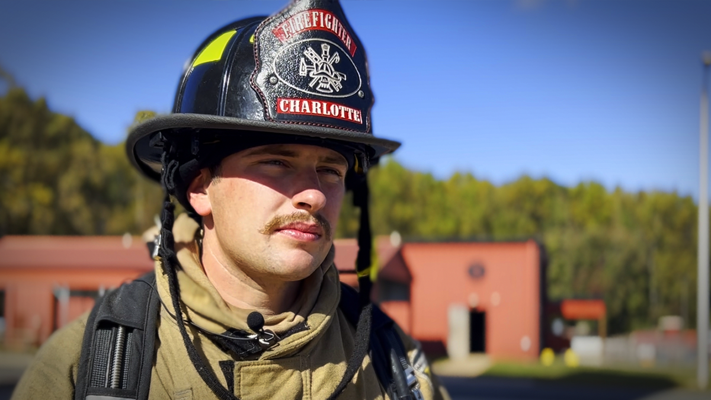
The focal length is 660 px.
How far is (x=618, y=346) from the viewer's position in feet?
106

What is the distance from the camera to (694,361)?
30266mm

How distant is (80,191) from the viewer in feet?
140

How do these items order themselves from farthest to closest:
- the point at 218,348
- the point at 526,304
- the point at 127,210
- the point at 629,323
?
1. the point at 629,323
2. the point at 127,210
3. the point at 526,304
4. the point at 218,348

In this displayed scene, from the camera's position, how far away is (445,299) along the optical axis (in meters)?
29.5

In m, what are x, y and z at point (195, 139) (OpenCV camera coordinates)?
(-0.46, -0.17, 1.88)

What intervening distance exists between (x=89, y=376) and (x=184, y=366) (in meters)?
0.25

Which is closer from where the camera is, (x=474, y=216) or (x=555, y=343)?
(x=555, y=343)

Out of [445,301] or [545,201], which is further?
[545,201]

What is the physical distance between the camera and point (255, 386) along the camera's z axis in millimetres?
1798

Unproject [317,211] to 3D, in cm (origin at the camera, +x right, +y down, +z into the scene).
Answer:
(-11, 3, 187)

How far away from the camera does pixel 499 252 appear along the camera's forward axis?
96.4 feet

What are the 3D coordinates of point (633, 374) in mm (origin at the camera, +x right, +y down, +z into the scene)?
(9663, 6085, 23000)

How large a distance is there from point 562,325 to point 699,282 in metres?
17.7

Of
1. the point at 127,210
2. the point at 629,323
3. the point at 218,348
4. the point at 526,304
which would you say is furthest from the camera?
the point at 629,323

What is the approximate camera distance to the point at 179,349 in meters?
1.83

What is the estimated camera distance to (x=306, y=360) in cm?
191

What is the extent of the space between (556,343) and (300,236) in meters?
33.3

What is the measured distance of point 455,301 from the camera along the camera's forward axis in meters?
29.5

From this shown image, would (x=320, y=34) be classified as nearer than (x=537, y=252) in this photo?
Yes

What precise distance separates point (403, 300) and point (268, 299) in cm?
2723

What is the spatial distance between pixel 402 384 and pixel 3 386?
15618mm

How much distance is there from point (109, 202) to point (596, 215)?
42176 millimetres
